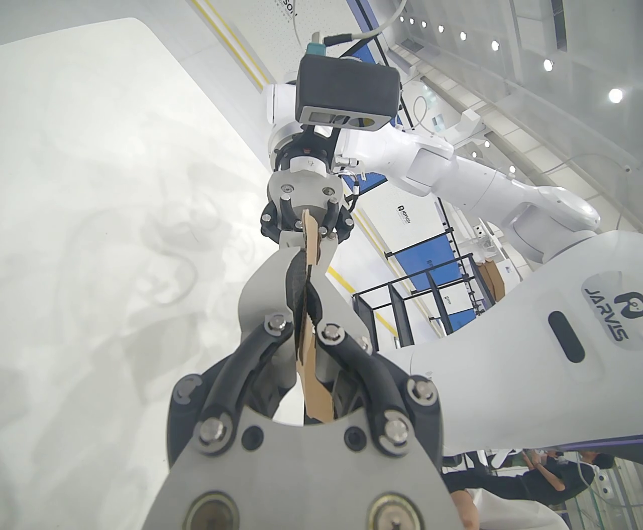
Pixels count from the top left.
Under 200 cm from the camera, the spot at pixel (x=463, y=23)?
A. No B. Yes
A. No
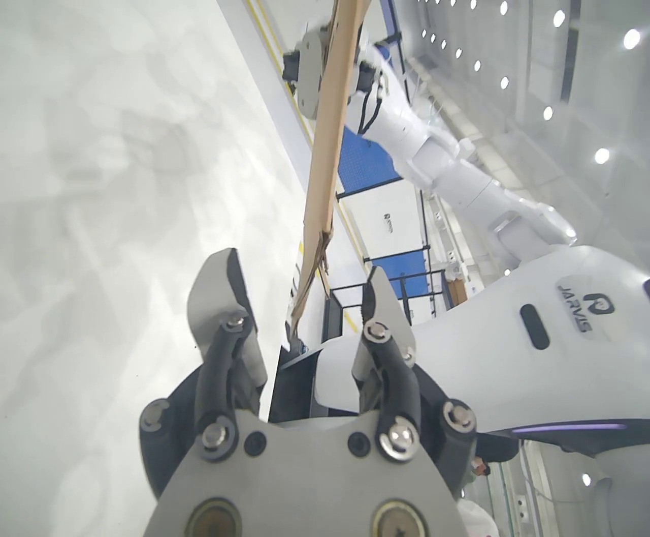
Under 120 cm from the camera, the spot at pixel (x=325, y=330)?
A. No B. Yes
A. No
